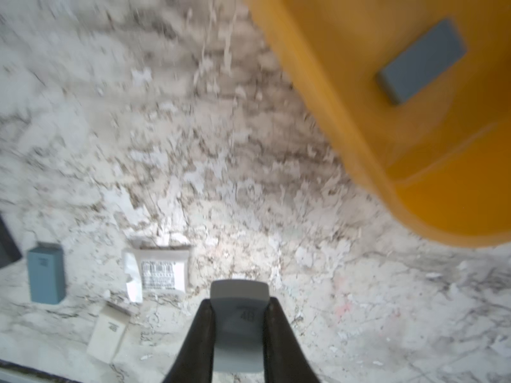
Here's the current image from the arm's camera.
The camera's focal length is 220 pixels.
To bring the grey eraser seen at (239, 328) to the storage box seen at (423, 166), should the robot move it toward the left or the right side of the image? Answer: right
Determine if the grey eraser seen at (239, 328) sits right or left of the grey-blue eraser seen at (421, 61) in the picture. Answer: left
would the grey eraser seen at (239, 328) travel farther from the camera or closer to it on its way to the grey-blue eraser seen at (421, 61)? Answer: farther
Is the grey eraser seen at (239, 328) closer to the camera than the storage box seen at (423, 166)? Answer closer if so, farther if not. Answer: closer
